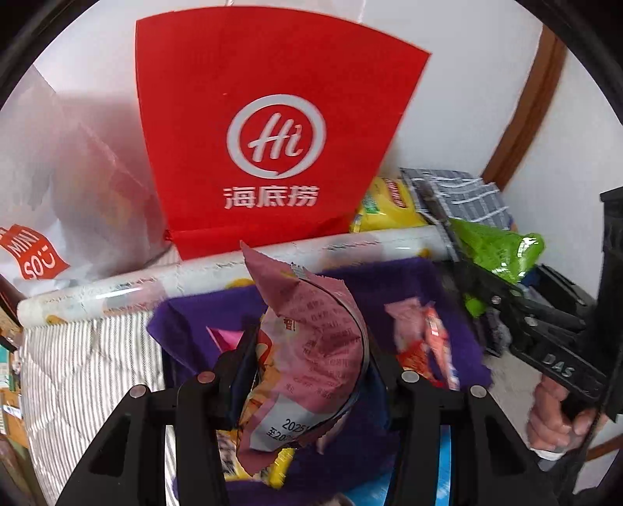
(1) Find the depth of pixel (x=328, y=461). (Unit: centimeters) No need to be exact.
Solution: 17 cm
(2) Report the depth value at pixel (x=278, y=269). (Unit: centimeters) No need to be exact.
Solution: 9 cm
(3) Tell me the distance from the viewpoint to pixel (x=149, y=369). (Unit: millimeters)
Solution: 192 mm
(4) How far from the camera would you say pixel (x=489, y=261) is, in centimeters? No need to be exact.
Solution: 12 cm
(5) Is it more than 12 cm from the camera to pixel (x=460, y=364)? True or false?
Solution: true
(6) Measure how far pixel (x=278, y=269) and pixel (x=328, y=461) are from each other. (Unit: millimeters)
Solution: 199 mm
